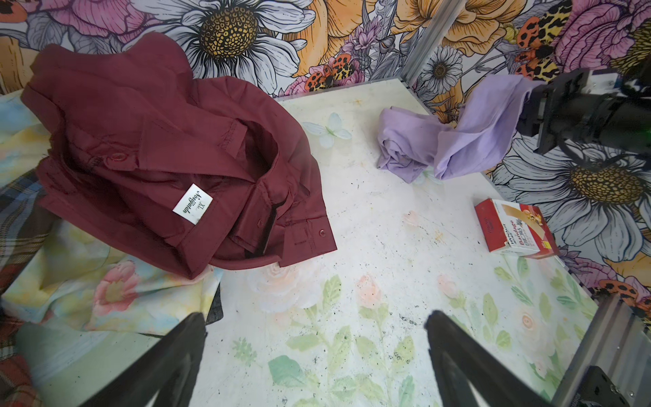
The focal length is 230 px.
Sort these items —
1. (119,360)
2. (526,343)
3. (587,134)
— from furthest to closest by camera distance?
(526,343)
(587,134)
(119,360)

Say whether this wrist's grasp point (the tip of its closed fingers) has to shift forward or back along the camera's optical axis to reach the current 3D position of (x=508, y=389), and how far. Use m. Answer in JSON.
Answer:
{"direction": "back", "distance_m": 0.035}

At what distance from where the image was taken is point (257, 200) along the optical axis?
0.916ft

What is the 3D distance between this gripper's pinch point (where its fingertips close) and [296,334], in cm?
26.5

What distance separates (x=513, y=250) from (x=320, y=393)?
1.458ft

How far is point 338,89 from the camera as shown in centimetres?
63.3

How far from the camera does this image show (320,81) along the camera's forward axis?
59.8 centimetres

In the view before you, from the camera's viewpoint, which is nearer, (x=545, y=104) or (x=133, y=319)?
(x=133, y=319)

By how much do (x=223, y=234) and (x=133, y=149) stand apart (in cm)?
11.4

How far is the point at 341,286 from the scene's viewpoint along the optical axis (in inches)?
14.54

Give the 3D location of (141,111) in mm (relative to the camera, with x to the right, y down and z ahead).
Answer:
(-172, -77, 224)

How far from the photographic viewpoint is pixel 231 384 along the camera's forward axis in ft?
0.921

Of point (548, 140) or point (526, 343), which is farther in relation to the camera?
point (526, 343)

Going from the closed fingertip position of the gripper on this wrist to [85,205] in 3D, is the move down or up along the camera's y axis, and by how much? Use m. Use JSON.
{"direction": "up", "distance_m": 0.043}

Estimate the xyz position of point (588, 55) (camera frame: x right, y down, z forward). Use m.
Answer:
(0.530, -0.255, 0.445)

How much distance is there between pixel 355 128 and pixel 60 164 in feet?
1.625

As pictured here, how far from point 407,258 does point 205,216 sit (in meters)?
0.350

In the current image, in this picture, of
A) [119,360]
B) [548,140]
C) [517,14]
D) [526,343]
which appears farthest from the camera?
[517,14]

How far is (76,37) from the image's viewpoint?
1.015 ft

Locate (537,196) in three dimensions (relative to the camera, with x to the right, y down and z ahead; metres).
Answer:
(0.561, 0.001, 0.579)

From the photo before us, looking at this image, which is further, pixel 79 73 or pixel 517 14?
pixel 517 14

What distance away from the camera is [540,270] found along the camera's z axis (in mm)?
489

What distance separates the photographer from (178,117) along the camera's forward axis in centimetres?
26.0

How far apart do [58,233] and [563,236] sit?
0.924 m

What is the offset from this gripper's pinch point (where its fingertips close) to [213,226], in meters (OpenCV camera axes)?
(-0.107, -0.021, 0.144)

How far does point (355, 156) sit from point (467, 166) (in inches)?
8.41

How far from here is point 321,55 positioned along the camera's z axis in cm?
53.5
